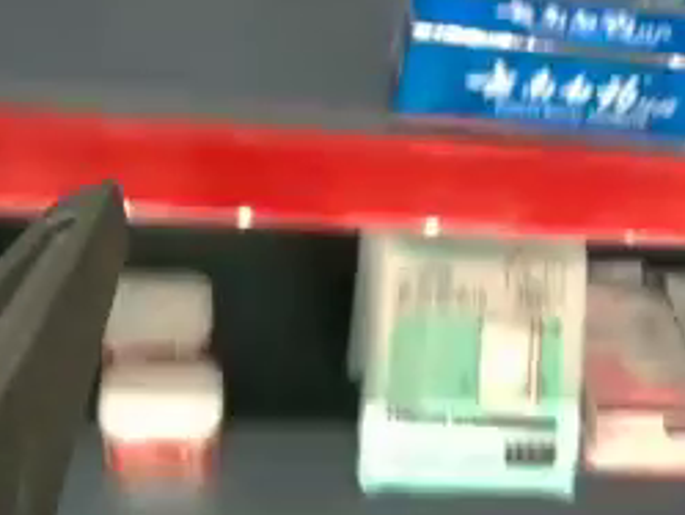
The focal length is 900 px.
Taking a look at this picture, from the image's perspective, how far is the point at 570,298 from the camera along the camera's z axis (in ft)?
2.265

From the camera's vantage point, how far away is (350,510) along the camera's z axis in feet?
2.174

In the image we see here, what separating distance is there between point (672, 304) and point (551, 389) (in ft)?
0.557

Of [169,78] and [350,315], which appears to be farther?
[350,315]

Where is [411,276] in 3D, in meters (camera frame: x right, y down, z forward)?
(0.050, 0.014, 0.662)

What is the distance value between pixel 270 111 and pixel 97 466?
0.398 meters

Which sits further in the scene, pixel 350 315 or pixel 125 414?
pixel 350 315

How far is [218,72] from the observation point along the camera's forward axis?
36.3 centimetres

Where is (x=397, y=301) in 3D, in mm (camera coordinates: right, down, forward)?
(40, 32, 658)

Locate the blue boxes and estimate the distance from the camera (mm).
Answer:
(612, 59), 339 mm

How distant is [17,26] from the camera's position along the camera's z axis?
36.6 cm

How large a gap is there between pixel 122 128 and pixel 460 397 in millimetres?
398

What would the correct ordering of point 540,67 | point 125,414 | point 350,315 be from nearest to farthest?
point 540,67 < point 125,414 < point 350,315

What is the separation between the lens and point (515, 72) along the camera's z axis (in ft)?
1.120

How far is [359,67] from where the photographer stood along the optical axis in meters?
0.377

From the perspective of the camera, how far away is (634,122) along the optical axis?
1.176ft

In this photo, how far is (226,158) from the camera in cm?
35.2

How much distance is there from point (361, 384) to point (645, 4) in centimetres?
34.6
